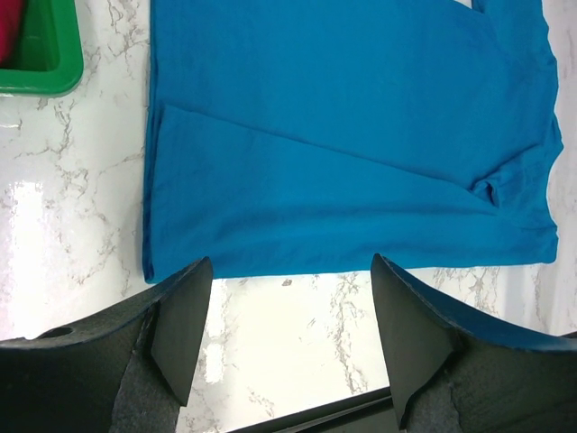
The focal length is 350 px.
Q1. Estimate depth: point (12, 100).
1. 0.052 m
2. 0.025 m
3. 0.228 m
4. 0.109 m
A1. 3.

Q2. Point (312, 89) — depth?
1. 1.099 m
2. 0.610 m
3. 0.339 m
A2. 3.

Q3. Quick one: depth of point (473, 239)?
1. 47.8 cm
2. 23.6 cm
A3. 1.

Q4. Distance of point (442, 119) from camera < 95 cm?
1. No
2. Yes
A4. 2.

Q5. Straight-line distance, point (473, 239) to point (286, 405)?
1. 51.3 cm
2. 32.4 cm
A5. 2.

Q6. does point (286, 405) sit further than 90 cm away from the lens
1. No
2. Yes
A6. 1.

